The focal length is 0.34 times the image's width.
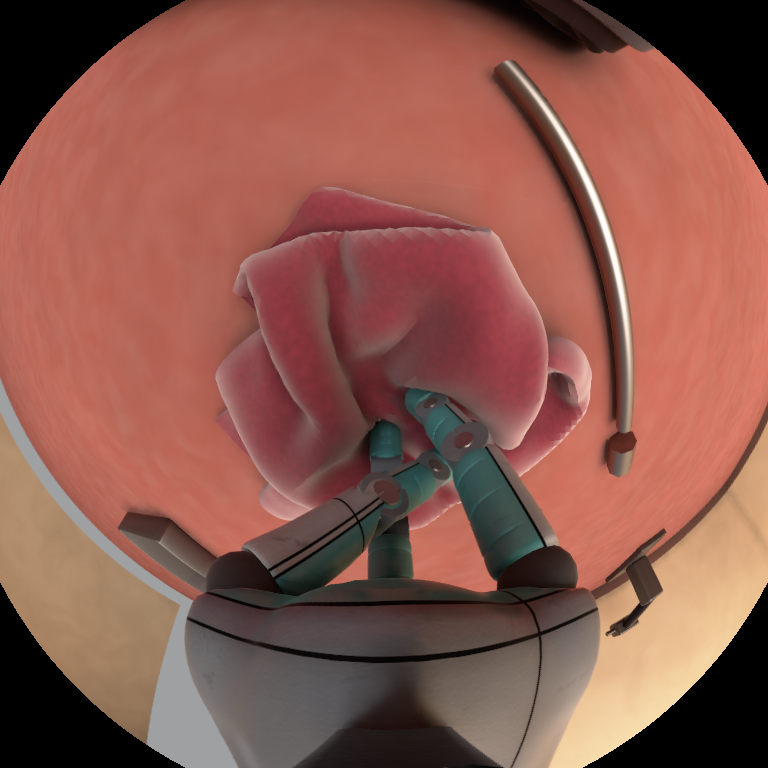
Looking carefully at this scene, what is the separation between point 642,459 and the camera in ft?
0.65

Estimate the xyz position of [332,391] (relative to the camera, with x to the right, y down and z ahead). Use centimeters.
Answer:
(-1.9, 0.3, 9.6)

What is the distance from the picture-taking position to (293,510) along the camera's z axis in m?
0.16

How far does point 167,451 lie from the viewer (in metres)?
0.18

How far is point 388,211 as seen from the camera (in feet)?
0.30

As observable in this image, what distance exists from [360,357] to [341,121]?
0.12 metres

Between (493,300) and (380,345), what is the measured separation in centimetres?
5.4

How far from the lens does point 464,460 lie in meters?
0.07

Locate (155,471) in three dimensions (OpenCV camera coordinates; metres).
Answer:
(-0.254, 0.097, 0.199)

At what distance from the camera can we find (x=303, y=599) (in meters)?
0.03

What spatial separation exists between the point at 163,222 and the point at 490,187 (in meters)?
0.19

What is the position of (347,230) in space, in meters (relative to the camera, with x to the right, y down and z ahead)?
(-0.016, -0.067, 0.099)

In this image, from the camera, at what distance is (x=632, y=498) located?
243 mm

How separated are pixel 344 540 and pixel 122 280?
21.7 cm

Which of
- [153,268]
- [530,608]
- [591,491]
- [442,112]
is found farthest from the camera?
[591,491]

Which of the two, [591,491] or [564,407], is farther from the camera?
[591,491]

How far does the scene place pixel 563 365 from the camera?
0.326 feet

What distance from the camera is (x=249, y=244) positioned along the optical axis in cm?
10.9

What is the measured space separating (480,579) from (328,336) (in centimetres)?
43.2

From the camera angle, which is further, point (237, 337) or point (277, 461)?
point (237, 337)

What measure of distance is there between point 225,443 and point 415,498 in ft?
0.52

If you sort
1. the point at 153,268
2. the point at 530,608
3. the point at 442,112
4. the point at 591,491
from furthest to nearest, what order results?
the point at 591,491 → the point at 153,268 → the point at 442,112 → the point at 530,608

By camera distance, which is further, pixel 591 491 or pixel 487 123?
pixel 591 491
